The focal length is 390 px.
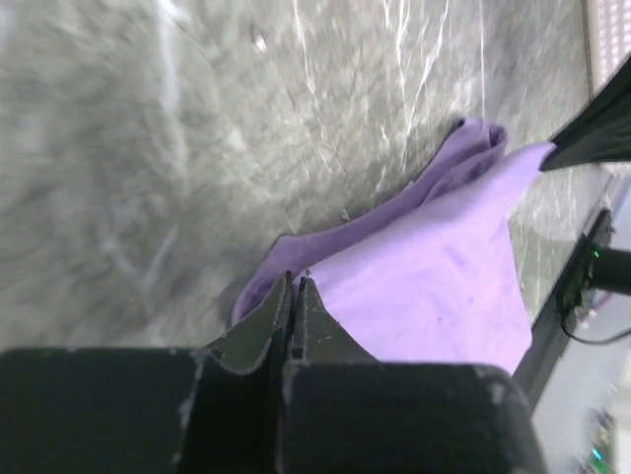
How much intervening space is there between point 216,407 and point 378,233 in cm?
20.5

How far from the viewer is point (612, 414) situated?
837 millimetres

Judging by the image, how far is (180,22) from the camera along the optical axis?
0.155 metres

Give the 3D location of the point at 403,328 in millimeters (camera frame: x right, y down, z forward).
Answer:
(61, 61, 263)

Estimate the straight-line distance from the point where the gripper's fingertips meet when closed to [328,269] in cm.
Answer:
6.3

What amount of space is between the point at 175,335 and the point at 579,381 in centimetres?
73.0

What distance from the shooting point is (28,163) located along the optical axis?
0.426 feet

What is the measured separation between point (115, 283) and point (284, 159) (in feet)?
0.320

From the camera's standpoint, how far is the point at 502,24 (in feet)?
1.043

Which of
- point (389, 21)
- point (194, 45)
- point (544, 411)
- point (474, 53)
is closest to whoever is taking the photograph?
point (194, 45)

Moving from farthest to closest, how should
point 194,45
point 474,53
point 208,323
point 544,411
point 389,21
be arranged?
point 544,411
point 474,53
point 389,21
point 208,323
point 194,45

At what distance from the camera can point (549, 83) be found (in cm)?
39.6

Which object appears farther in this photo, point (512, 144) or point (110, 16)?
point (512, 144)

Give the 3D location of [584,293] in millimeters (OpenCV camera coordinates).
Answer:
(378, 76, 534)

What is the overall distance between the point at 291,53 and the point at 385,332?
0.569 ft

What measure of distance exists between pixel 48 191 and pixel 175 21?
8.3 cm

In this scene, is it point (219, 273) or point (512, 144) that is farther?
point (512, 144)

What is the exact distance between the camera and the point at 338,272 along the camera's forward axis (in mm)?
213

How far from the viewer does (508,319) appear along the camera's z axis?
36.1cm

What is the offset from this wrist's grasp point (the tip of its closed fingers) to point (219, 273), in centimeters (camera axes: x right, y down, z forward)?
(-3.9, -0.2, 3.3)

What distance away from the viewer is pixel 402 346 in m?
0.264

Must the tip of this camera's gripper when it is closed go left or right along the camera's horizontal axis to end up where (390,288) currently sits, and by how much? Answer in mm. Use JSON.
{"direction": "right", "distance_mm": 55}

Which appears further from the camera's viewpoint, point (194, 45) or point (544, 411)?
point (544, 411)

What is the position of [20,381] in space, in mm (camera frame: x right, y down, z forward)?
(-25, 12, 32)

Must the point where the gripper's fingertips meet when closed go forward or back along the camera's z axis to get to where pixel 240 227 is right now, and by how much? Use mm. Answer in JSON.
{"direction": "forward", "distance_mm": 37}

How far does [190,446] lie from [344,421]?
16 mm

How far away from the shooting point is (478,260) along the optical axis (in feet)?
1.016
